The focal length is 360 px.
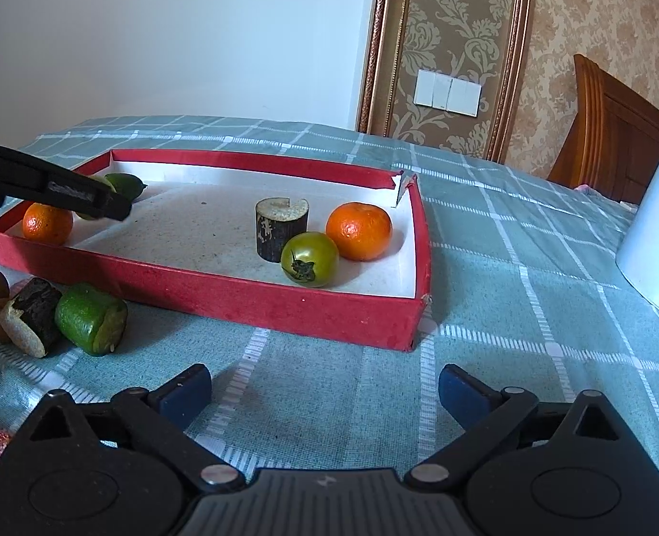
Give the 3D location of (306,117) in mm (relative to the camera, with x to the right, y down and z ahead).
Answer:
(-58, -387, 864)

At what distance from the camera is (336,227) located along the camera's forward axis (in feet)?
0.775

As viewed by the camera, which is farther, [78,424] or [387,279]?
[387,279]

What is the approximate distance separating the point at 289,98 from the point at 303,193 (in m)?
0.627

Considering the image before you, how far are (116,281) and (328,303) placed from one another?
0.120 meters

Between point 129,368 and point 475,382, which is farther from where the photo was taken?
point 129,368

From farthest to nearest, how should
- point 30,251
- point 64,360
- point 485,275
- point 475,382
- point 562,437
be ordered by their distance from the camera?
point 485,275
point 30,251
point 64,360
point 475,382
point 562,437

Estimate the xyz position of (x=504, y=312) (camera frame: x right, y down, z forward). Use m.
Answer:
(0.120, 0.029, 0.224)

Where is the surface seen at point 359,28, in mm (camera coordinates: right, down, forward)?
(75, -596, 747)

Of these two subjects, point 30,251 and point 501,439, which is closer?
point 501,439

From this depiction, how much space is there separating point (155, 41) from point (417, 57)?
0.654 m

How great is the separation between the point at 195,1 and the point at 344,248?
847mm

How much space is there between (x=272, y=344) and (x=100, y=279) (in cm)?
11.0

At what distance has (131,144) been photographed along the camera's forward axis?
1.511 ft

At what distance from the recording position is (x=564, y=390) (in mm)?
166

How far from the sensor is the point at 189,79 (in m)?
0.774

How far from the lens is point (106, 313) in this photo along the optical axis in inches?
5.58

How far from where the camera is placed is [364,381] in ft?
0.539

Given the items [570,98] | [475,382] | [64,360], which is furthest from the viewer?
[570,98]

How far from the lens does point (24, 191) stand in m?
0.113

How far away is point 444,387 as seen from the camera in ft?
0.407

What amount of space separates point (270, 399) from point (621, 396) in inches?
8.49

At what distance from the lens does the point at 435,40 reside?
699 mm
